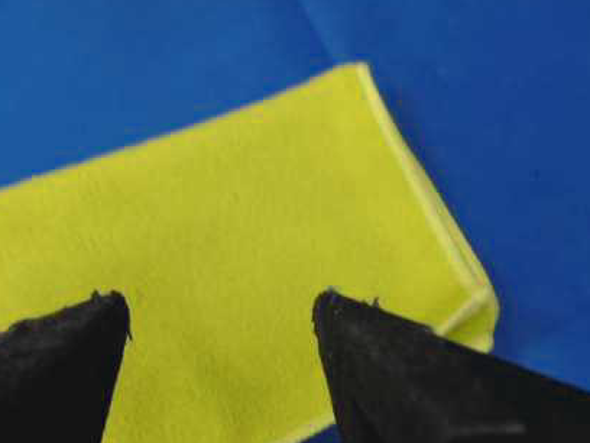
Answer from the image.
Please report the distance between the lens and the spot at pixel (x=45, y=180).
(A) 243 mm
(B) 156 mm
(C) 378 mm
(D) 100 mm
C
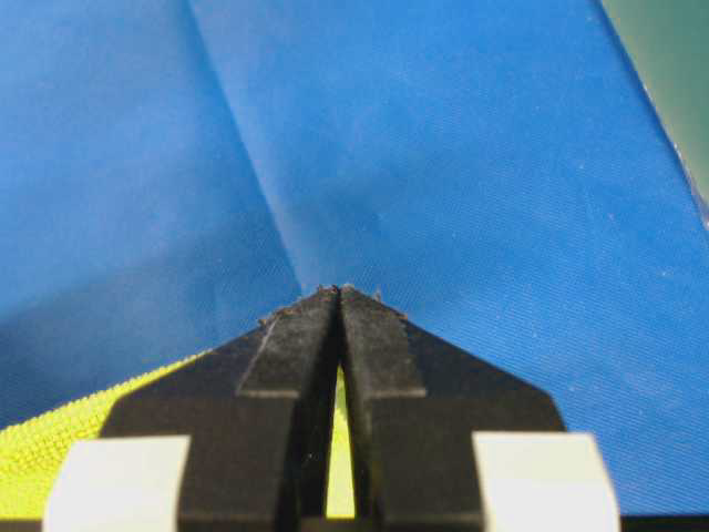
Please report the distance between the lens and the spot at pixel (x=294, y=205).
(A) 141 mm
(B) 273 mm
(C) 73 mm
B
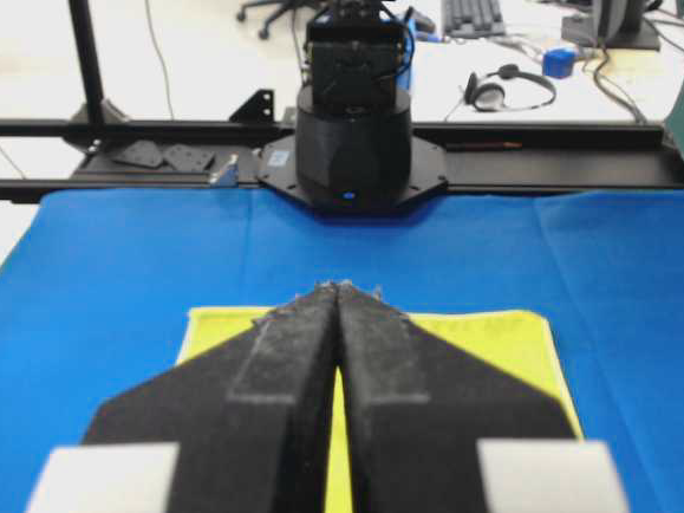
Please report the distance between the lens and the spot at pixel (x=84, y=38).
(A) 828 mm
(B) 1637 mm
A
